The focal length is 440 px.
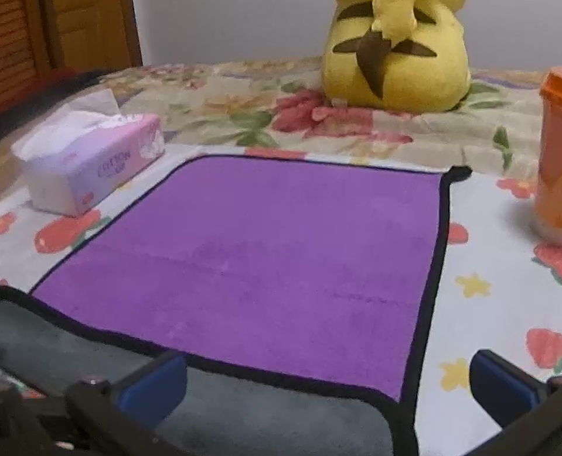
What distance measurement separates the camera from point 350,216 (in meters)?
0.36

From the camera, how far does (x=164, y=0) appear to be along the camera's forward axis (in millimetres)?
1755

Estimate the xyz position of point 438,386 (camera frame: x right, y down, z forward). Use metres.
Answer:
(0.084, 0.086, 0.213)

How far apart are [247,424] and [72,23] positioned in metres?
1.82

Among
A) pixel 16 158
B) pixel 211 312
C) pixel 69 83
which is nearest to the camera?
pixel 211 312

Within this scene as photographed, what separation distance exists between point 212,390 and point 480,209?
279mm

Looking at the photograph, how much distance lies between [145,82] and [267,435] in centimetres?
90.5

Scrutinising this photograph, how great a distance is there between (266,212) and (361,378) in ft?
0.63

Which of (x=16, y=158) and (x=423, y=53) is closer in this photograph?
(x=16, y=158)

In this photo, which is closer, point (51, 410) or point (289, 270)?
point (51, 410)

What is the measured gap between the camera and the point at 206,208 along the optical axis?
39.9cm

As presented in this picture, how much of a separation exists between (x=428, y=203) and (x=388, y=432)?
0.24 meters

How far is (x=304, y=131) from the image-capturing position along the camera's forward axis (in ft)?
2.00

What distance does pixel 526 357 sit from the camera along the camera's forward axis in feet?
0.71

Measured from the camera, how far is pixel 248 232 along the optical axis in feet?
1.17

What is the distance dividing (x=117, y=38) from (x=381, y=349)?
1.97 meters

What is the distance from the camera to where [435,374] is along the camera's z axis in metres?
0.22

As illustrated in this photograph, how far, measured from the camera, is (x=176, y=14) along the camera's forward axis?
70.11 inches

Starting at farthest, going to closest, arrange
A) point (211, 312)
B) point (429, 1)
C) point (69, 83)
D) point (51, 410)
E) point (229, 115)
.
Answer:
point (69, 83)
point (229, 115)
point (429, 1)
point (211, 312)
point (51, 410)

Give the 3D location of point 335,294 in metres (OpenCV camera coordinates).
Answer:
(0.036, 0.043, 0.282)

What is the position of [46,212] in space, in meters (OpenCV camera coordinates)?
(-0.269, -0.021, 0.444)

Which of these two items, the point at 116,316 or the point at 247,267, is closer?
the point at 116,316

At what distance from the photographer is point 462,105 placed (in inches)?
25.92
